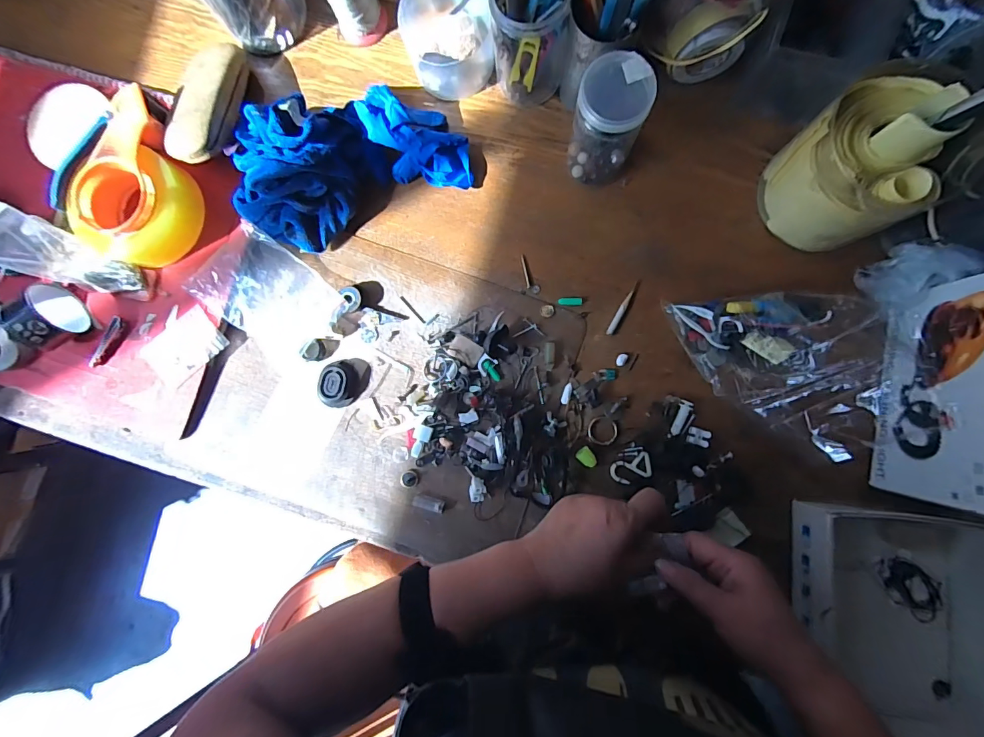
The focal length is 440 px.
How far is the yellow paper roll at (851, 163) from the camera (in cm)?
41.4
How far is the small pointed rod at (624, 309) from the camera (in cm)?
48.1
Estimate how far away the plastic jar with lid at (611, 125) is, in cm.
42.9
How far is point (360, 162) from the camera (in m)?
0.429
